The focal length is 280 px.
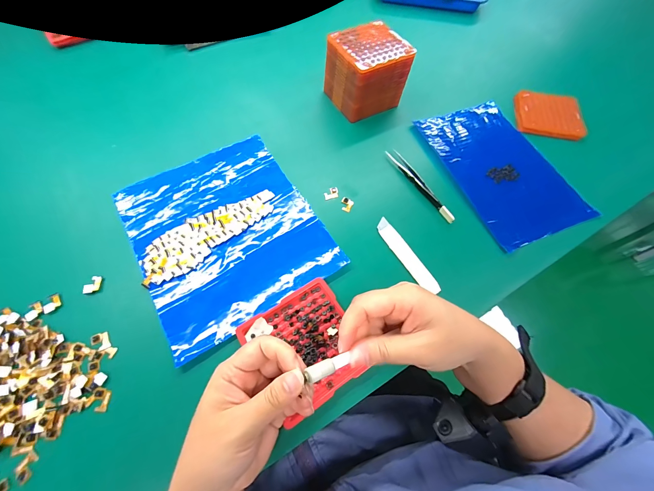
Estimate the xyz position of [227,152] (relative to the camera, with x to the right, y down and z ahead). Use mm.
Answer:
(-134, -124, 379)

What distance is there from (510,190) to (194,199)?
405 mm

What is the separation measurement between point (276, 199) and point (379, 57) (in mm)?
220

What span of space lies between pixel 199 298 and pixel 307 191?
17.5 cm

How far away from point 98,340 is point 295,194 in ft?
0.816

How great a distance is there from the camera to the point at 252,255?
318 millimetres

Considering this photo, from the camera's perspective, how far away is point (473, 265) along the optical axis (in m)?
0.327

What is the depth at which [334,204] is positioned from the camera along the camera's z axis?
1.148ft

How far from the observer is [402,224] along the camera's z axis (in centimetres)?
33.6

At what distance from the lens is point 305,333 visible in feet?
0.915

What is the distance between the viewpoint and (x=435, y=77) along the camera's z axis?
502 mm

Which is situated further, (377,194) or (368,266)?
(377,194)

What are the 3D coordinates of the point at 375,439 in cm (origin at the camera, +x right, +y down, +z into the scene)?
(5.2, 20.9, 30.6)

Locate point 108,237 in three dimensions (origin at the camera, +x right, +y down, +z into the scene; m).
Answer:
(-0.246, -0.009, 0.319)

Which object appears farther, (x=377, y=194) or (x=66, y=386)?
(x=377, y=194)

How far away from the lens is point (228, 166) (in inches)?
14.53

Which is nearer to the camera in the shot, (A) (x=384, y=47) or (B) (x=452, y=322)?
(B) (x=452, y=322)

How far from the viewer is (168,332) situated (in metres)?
0.279

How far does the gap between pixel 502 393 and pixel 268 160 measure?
1.157 ft

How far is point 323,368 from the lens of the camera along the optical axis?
19.7cm

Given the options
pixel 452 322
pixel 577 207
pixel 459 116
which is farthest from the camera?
pixel 459 116

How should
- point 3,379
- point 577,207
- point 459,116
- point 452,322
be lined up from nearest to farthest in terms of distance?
point 452,322, point 3,379, point 577,207, point 459,116

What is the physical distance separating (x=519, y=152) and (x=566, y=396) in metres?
0.303
